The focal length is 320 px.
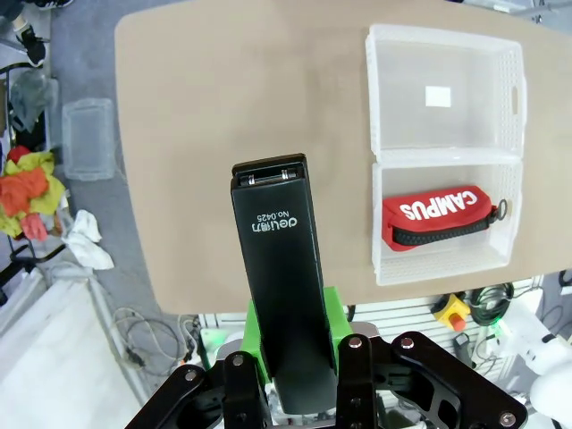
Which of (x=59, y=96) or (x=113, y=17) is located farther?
(x=59, y=96)

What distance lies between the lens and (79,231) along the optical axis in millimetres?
1480

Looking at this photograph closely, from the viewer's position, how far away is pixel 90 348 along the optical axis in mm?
1502

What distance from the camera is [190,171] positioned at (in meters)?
0.54

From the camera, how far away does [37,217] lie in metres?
1.30

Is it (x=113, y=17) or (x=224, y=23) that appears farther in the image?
(x=113, y=17)

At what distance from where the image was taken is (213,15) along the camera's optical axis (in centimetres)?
45.0

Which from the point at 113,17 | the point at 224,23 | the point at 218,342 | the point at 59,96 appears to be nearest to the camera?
the point at 224,23

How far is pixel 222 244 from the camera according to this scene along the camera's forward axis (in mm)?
590

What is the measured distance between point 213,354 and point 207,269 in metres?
0.36

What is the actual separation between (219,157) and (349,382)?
0.49 metres

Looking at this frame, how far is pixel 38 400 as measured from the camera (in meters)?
0.95

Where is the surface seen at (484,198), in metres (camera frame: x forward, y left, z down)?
(0.505, -0.352, -0.038)

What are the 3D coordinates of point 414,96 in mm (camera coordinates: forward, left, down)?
(501, -218, -212)

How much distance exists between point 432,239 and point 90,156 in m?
1.53

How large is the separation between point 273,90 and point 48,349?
1507 millimetres

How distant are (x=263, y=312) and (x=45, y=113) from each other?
1627 millimetres

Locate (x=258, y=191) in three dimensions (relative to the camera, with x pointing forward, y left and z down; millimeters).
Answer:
(104, 9, -9)

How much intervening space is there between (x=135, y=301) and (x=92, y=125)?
99.2 centimetres

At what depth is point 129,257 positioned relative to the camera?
1.59m

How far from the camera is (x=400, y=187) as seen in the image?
21.94 inches

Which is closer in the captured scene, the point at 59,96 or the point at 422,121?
the point at 422,121

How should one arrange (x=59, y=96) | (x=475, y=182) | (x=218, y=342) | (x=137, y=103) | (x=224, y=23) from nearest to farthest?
(x=224, y=23) < (x=137, y=103) < (x=475, y=182) < (x=218, y=342) < (x=59, y=96)
